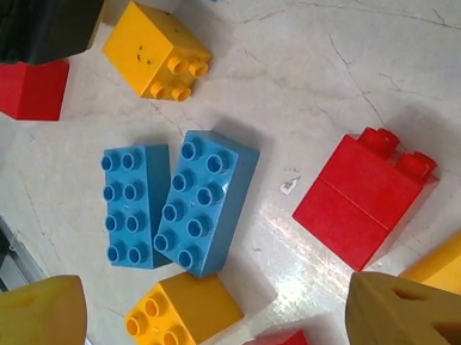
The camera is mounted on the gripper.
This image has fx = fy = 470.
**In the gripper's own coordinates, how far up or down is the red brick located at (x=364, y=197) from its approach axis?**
Move the gripper 2.3 centimeters down.

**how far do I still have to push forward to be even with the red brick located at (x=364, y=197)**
Still 6.7 centimeters.

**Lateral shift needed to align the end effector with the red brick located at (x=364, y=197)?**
Estimate: 5.3 centimeters to the right.

